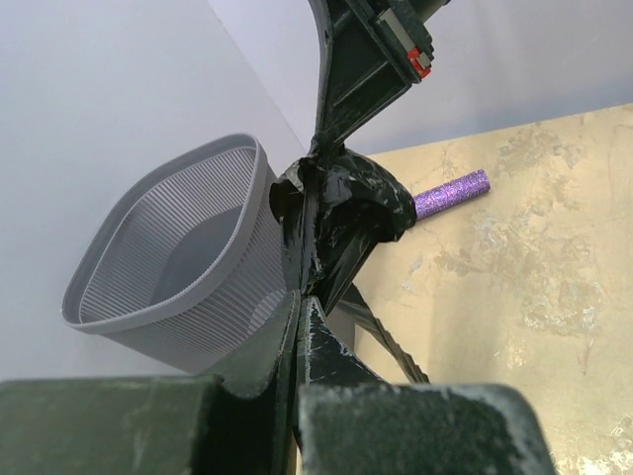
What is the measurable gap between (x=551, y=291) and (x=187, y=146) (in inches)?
22.42

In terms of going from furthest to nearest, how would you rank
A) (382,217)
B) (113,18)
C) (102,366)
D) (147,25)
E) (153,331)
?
(147,25) → (113,18) → (102,366) → (153,331) → (382,217)

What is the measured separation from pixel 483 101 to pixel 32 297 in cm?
73.4

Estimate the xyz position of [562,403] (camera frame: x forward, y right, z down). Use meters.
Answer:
(0.402, 0.252, 0.171)

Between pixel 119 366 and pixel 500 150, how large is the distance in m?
0.674

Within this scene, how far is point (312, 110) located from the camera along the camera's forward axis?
0.812m

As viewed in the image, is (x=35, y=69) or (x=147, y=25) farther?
(x=147, y=25)

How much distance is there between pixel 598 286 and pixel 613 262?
3.8 cm

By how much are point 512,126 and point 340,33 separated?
570mm

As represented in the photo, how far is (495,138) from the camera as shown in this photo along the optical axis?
0.685 m

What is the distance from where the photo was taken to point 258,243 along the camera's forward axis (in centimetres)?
37.3

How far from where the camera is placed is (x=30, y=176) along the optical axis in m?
0.435

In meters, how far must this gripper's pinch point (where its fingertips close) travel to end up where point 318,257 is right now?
0.036

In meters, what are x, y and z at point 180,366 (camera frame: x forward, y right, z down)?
(0.444, -0.165, 0.146)

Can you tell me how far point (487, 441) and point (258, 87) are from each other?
830 millimetres

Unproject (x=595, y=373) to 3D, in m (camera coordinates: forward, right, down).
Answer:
(0.404, 0.289, 0.141)

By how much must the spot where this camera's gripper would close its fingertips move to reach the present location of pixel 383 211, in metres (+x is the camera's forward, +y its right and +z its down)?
(0.051, 0.039, -0.040)

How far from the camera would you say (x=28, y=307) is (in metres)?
0.422

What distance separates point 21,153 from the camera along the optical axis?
0.430 m

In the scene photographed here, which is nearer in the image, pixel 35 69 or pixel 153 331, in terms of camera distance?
pixel 153 331

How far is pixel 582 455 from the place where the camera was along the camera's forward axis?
0.369 m

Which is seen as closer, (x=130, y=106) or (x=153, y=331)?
(x=153, y=331)

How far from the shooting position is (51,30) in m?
0.467

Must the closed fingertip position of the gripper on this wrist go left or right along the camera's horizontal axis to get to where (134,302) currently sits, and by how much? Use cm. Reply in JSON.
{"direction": "left", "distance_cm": 23.7}

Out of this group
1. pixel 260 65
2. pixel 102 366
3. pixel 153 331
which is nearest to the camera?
pixel 153 331

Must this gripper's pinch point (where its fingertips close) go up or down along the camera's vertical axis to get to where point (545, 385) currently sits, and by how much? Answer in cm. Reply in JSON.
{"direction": "down", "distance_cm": 13.4}

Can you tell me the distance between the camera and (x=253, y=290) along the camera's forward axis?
36.8 centimetres
